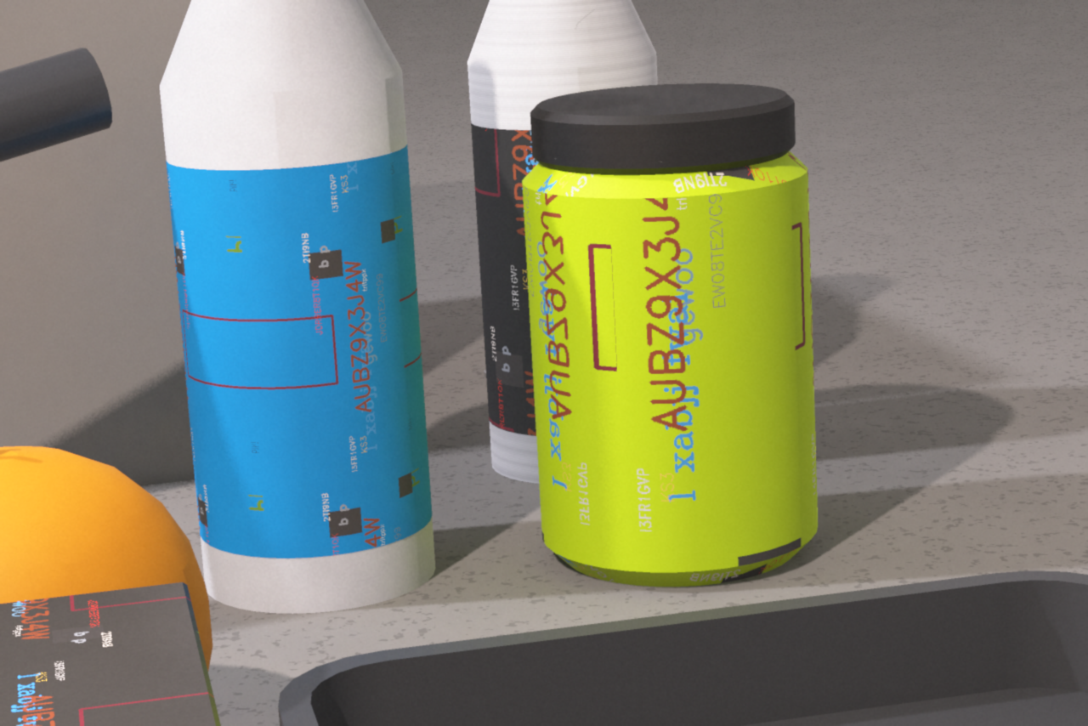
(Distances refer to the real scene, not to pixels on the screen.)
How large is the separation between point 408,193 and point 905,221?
548mm

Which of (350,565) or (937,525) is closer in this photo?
(350,565)

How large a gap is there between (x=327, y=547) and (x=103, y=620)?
23.1 centimetres

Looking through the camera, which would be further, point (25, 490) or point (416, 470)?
point (416, 470)

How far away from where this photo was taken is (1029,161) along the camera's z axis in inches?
50.19

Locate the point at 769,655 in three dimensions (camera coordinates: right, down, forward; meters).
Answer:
(0.049, 0.063, 0.510)

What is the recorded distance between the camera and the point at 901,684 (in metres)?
0.518

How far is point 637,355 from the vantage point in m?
0.595

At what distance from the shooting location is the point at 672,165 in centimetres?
58.6

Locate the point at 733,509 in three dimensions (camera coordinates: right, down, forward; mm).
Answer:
(49, 38, 605)

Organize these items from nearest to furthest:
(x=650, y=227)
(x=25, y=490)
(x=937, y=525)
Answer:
(x=25, y=490) < (x=650, y=227) < (x=937, y=525)

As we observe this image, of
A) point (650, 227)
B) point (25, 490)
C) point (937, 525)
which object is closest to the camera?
point (25, 490)

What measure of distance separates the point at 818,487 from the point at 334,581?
16.2 cm

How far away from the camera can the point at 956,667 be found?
0.520 metres

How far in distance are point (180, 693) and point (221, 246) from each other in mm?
263

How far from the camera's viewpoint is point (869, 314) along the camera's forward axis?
3.031ft

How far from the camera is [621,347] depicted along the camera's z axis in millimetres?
596

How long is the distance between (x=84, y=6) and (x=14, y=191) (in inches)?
2.34

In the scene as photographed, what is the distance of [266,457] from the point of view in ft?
1.972

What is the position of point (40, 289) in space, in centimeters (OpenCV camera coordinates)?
(-15.3, -2.2, 71.6)

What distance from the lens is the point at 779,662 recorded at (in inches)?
20.10

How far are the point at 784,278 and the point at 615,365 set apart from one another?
0.161 feet

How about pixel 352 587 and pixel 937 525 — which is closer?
pixel 352 587
